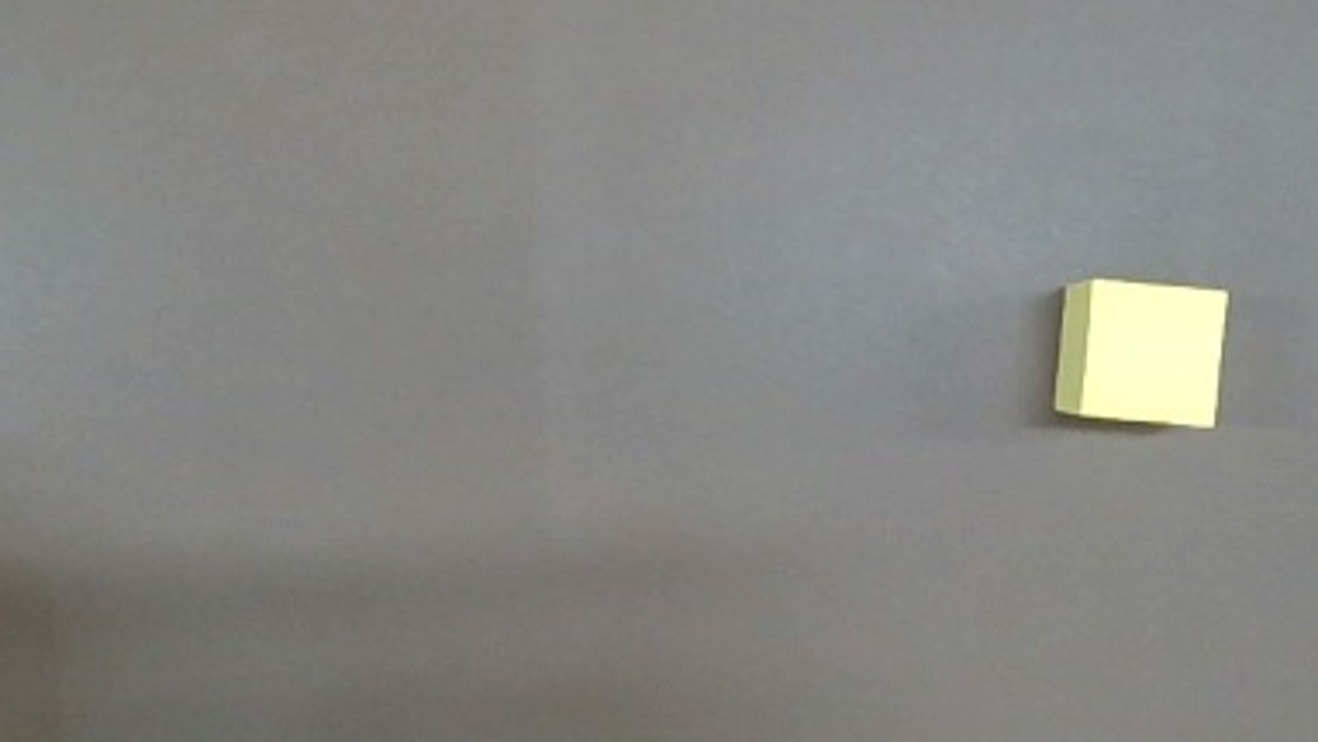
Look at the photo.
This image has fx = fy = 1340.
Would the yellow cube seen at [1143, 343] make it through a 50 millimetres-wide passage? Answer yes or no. No.
